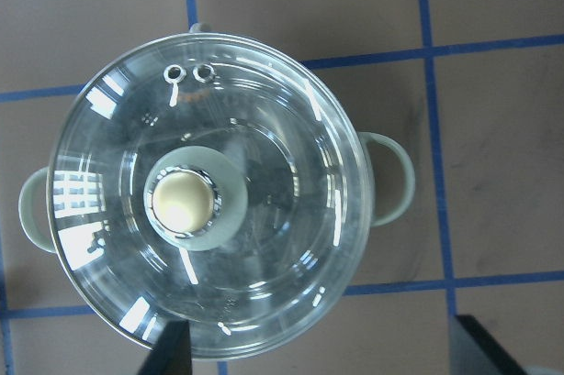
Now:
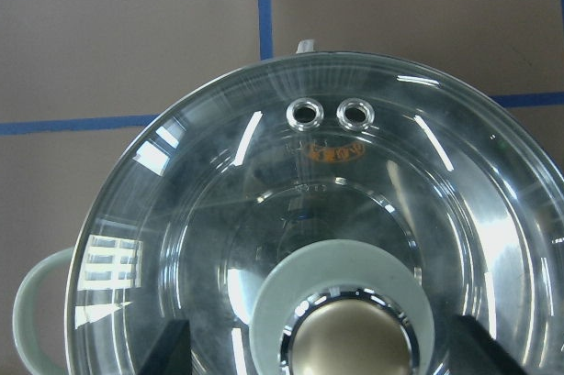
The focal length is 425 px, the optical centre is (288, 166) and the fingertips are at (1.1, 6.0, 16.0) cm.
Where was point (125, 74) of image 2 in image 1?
[91, 51]
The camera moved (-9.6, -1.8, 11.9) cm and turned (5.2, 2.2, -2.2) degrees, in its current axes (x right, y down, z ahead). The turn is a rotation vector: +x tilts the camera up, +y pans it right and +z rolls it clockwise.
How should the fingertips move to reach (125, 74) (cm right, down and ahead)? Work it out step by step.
Same point in image 1: (91, 51)
Lens distortion: small
With the camera's turn undone = (91, 51) rotated by (-5.2, -2.2, 2.2) degrees = (79, 82)
Shift in x = 79 − 125 = -46 px
Pixels from centre = 79 − 288 = -209 px
Depth = (focal length × move right − pixels from centre × move ahead) / shift = (425 × (-9.6) − (-209) × 11.9) / (-46) = (-4080 − (-2487.1)) / (-46) = -1592.9 / (-46) = 34.6 cm
Right of the camera = (x − centre x) × depth / focal length = (125 − 288) × 34.6 / 425 = -13.3 cm
Down from the camera = (y − centre y) × depth / focal length = (74 − 166) × 34.6 / 425 = -7.5 cm
Offset = (right, down, depth) − fingertips = (-13.3, -7.5, 34.6) − (1.1, 6.0, 16.0) = (-14.4, -13.5, 18.6) cm
Between the fingers? no
